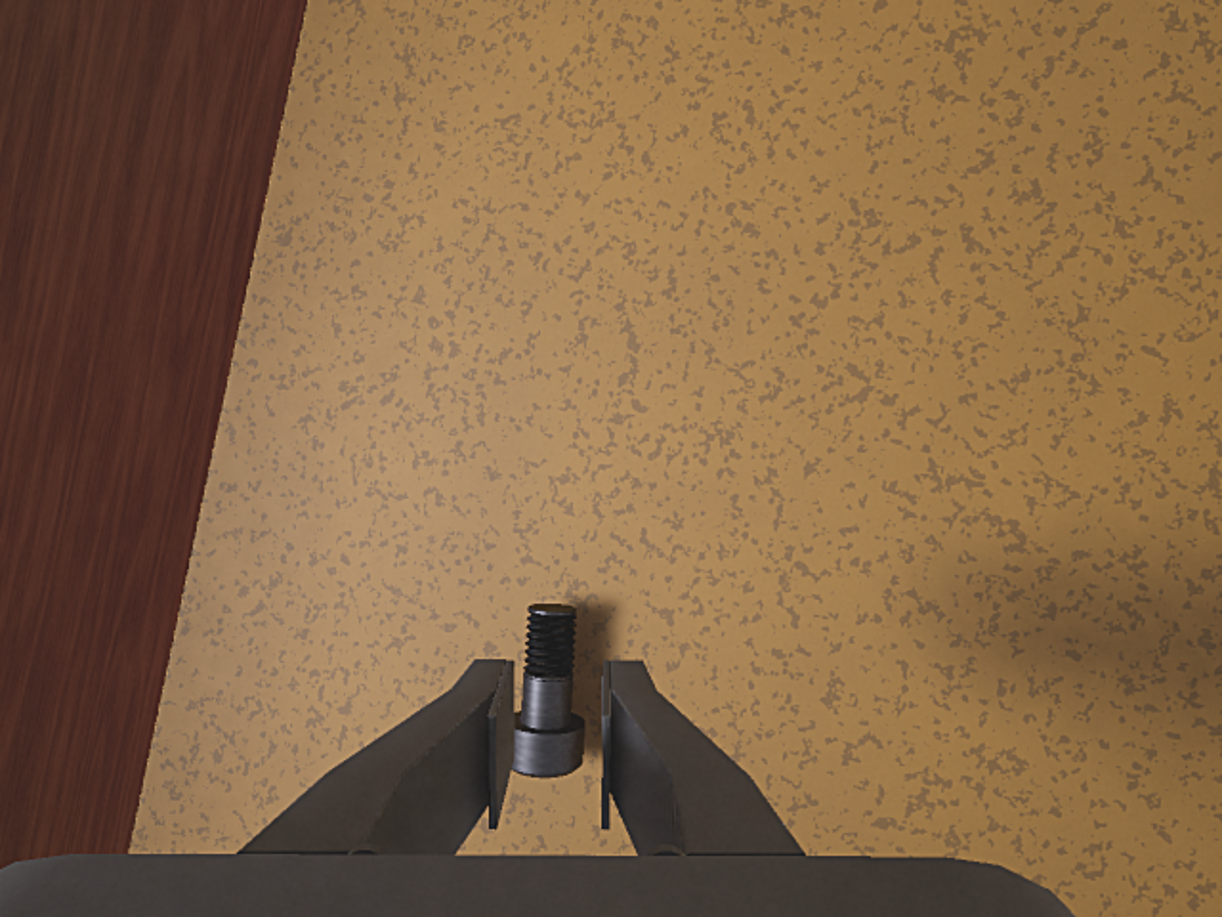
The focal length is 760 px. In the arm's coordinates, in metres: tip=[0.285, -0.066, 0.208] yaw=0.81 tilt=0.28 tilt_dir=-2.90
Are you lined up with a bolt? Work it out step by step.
Bolt: pixel (548, 698)
Spot straight below the gripper: (664, 607)
Offset right in the image ≈ -0.039 m
Offset up in the image ≈ -0.032 m
Image right, in the arm's axes = (cos(yaw), sin(yaw)) = (cos(0.81), sin(0.81)) = (0.689, 0.724)
Image up, in the arm's axes = (-sin(yaw), cos(yaw)) = (-0.724, 0.689)
Move = offset right × image right + offset up × image up = -0.039 × (0.689, 0.724) + (-0.032) × (-0.724, 0.689) = (-0.004, -0.050) m
Target = tip + move = (0.285, -0.066) + (-0.004, -0.050) = (0.281, -0.116) m
Distance to move = √((-0.004)² + (-0.050)²) = 0.050 m
Lined up (within 0.02 m)? 0.050 ≥ 0.02, so no
